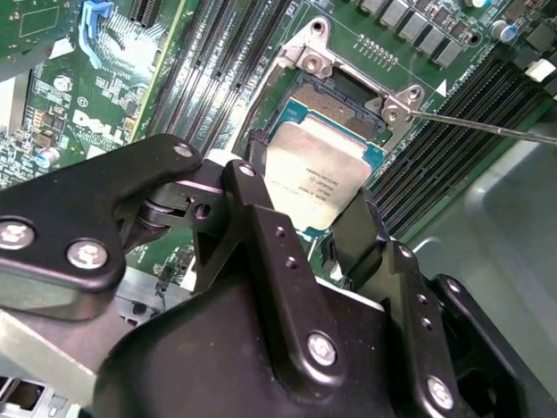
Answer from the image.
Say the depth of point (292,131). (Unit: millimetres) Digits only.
135
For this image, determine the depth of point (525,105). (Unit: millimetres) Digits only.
166
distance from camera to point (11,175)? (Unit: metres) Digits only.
0.200
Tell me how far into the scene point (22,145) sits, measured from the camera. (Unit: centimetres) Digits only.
18.9
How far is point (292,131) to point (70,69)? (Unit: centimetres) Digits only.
11.4
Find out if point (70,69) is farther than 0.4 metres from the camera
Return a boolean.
false
